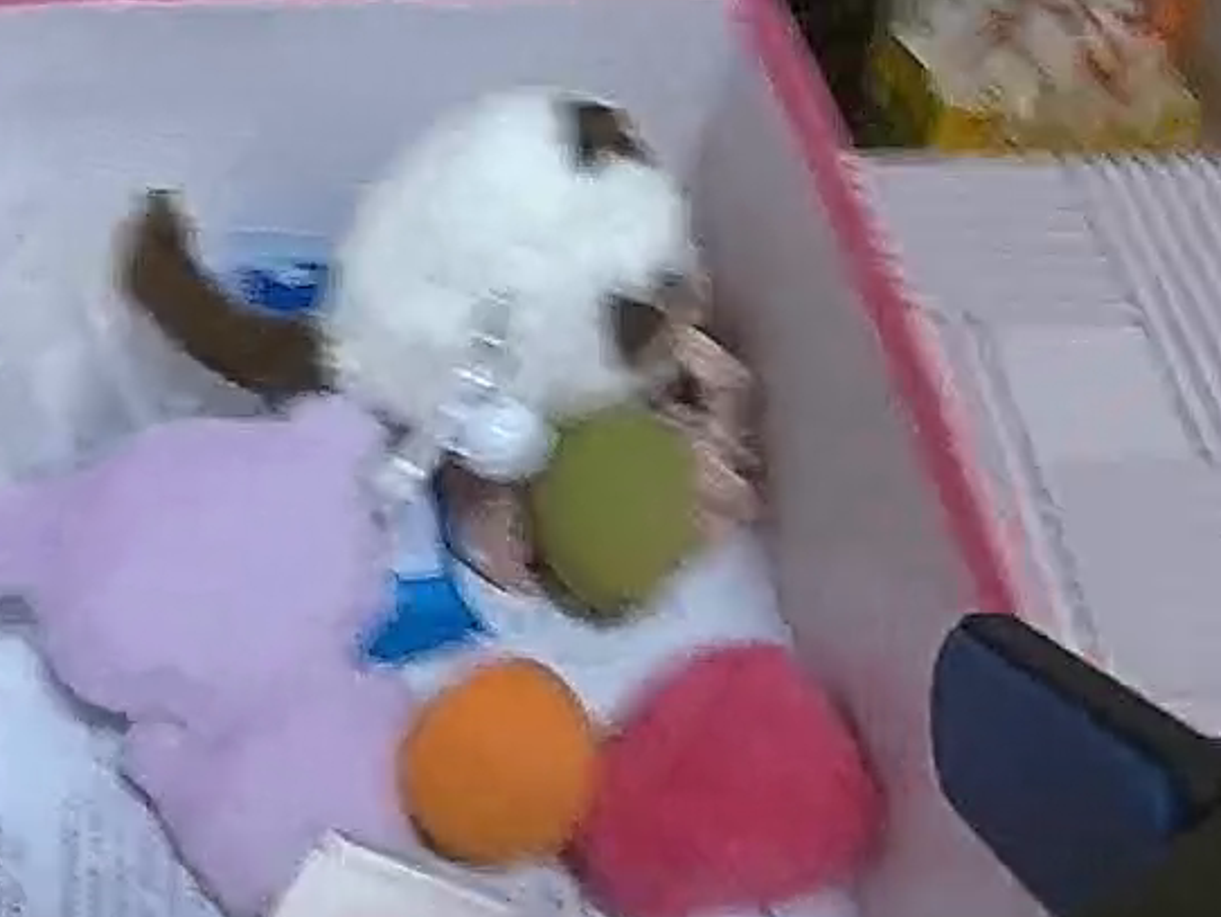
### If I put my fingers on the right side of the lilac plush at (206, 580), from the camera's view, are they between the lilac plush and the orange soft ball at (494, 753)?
yes

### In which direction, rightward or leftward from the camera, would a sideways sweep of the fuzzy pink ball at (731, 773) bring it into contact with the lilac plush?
leftward

